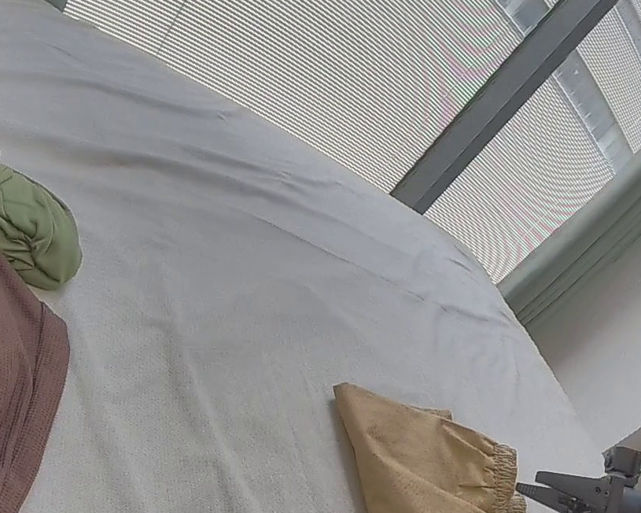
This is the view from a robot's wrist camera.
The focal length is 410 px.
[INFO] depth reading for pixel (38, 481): 19.4 centimetres
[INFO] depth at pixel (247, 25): 117.4 centimetres
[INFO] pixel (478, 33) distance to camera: 136.1 centimetres
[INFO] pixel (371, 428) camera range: 38.3 centimetres
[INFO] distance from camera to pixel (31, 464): 19.5 centimetres
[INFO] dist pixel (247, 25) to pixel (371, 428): 120.9 centimetres
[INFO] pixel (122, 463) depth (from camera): 24.0 centimetres
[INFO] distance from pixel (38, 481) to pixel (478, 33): 167.2 centimetres
